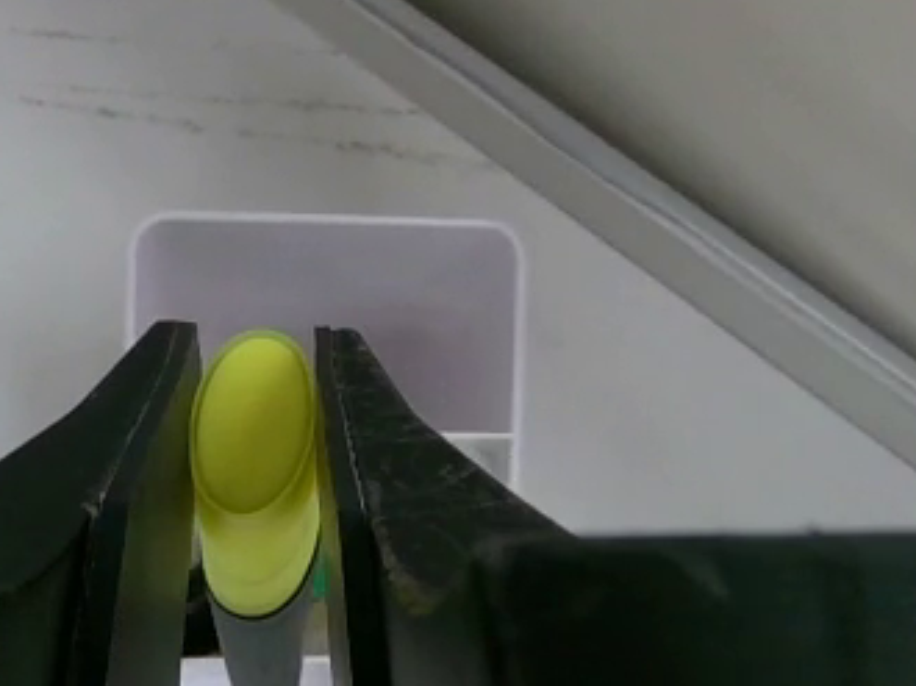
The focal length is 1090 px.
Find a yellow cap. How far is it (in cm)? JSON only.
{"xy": [256, 395], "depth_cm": 13.1}
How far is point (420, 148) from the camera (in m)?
0.434
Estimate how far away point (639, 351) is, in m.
0.407
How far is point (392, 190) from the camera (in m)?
0.425
